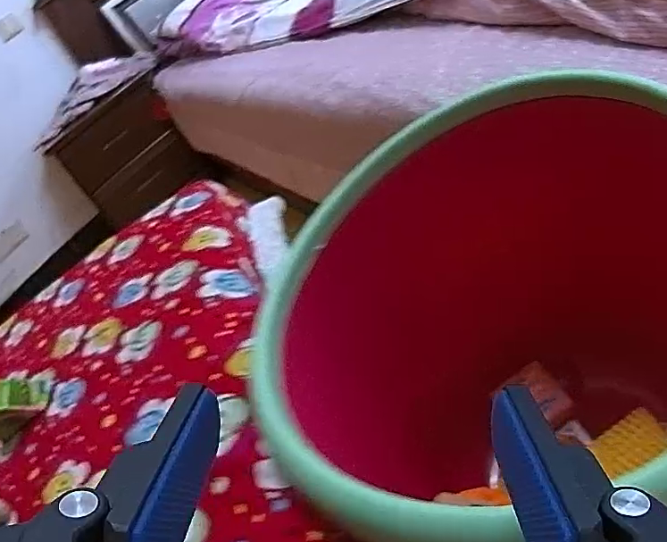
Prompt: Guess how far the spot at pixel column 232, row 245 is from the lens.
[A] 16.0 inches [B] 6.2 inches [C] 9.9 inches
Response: [A]

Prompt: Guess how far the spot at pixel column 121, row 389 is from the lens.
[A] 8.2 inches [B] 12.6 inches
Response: [B]

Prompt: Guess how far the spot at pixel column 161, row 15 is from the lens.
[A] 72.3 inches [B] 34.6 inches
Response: [A]

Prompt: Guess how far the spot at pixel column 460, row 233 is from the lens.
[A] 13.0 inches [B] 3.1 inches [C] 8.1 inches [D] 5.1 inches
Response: [A]

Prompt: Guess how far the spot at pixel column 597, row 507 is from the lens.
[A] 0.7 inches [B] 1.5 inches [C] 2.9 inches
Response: [C]

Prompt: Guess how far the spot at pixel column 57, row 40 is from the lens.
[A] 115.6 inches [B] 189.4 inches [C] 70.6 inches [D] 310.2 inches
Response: [C]

